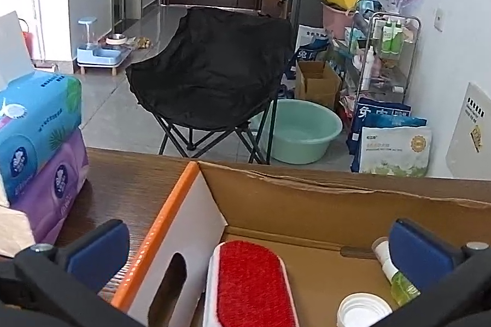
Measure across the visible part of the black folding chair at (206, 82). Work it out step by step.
True span ~ 53.6 cm
Endpoints: (126, 75), (277, 90)
Span in the image = sqrt((277 - 126)**2 + (90 - 75)**2) = 152 px
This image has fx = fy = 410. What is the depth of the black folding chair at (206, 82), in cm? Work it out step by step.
Depth = focal length * true span / span in the image = 410 * 53.6 / 152 = 144.6 cm
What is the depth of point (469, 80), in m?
1.320
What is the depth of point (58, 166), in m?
0.328
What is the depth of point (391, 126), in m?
1.657
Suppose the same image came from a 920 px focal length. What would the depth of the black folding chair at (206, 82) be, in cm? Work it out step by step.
Depth = focal length * true span / span in the image = 920 * 53.6 / 152 = 324.4 cm
